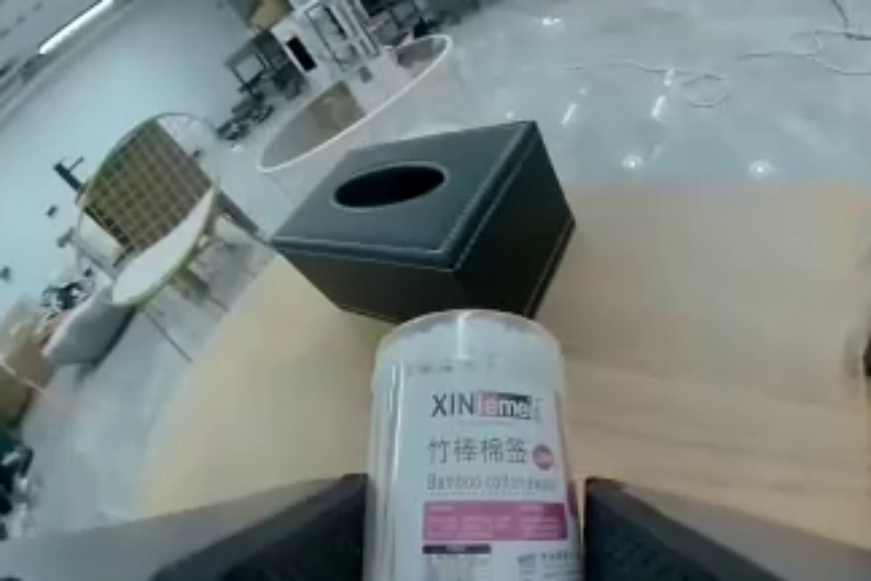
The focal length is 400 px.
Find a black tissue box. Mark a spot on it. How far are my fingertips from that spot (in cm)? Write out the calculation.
Where the fingertips would meet: pixel (451, 468), depth ≈ 10.7 cm
Black tissue box: pixel (434, 224), depth ≈ 22.2 cm
Forward = object depth − fingertip depth = 22.2 − 10.7 = 11.5 cm
Right of the fingertips ≈ -1.7 cm
Down from the fingertips ≈ -8.3 cm
Distance = √(forward² + right² + down²) = √(11.5² + (-1.7)² + (-8.3)²) = 14.3 cm
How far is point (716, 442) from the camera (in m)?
0.177
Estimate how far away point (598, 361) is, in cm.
23.6
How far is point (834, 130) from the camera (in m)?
0.807
